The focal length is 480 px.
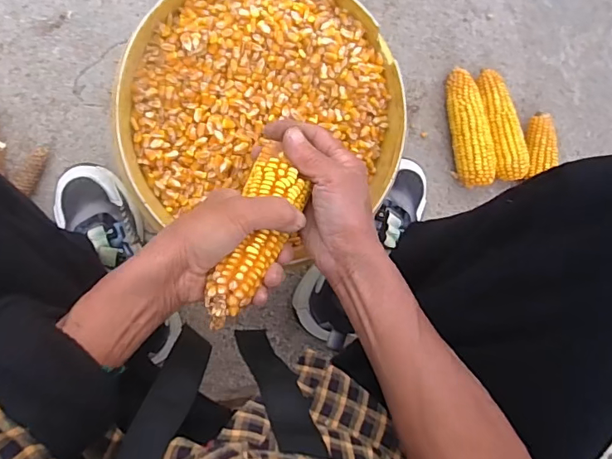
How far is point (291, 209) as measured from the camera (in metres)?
0.342

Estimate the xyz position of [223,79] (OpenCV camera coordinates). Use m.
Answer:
(-0.076, -0.137, 0.428)

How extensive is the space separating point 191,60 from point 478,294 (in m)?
0.304

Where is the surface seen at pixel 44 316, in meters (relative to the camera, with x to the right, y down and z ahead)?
(-0.153, 0.050, 0.280)

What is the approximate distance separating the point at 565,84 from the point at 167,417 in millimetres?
721

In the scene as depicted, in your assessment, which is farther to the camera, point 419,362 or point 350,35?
point 350,35

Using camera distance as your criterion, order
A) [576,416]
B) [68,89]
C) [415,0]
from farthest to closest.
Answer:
[415,0] → [68,89] → [576,416]

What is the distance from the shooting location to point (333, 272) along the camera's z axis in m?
0.369

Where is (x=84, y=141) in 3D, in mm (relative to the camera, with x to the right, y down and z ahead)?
(-295, -118, 622)

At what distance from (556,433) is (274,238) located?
0.227m

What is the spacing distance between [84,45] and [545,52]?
673 millimetres

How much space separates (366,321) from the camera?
0.355m

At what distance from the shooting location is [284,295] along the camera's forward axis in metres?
0.684

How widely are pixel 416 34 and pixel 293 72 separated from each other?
13.93 inches

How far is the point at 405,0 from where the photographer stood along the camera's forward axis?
2.265 ft

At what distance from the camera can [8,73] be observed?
60.1 centimetres

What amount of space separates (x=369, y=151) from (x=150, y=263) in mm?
239

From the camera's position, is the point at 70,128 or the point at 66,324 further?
the point at 70,128

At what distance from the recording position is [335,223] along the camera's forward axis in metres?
0.355

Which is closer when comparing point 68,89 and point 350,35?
point 350,35

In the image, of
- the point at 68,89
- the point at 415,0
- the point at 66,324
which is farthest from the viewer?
the point at 415,0

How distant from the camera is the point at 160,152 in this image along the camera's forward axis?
43.9cm

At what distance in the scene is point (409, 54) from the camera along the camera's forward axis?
701 millimetres
